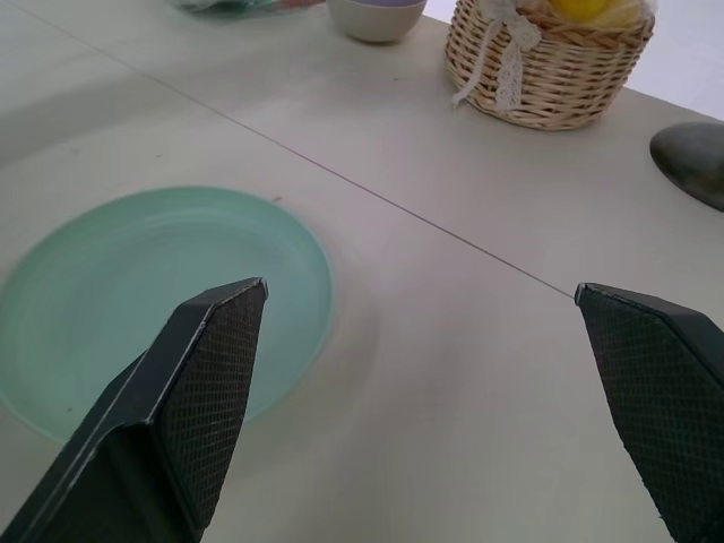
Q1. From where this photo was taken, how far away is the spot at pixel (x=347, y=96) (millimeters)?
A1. 501 millimeters

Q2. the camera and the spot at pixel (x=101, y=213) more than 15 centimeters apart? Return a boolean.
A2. true

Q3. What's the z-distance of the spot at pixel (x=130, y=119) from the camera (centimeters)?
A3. 42.9 centimeters

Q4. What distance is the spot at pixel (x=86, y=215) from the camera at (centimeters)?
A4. 29.8 centimeters

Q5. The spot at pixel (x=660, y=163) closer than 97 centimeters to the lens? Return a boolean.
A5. true

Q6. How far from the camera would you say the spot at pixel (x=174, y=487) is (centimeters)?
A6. 6.1 centimeters

